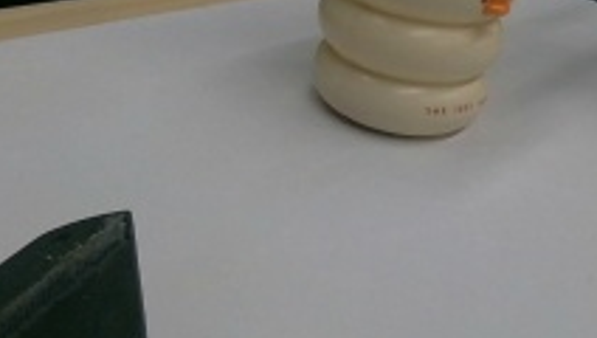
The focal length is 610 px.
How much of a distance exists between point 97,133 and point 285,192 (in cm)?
9.6

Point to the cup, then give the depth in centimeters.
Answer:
[418,26], 29.7 centimeters

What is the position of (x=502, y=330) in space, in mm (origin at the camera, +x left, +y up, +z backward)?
(-77, -61, -220)

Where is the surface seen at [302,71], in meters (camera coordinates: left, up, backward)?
(-0.004, 0.061, -0.393)

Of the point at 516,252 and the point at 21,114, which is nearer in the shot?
the point at 516,252

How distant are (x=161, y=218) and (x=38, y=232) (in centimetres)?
4.4

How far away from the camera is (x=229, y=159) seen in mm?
299

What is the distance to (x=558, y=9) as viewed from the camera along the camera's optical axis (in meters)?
0.59

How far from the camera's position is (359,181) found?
0.967 feet

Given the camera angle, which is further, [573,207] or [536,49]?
[536,49]

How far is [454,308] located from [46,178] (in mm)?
176

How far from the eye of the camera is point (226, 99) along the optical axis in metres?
0.35

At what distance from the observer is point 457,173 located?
1.017 ft

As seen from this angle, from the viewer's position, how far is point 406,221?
0.890ft

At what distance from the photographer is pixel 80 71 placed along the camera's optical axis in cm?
35.6

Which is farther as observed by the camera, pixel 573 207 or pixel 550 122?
pixel 550 122

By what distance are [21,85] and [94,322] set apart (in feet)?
0.96

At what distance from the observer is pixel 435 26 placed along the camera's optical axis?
297 mm
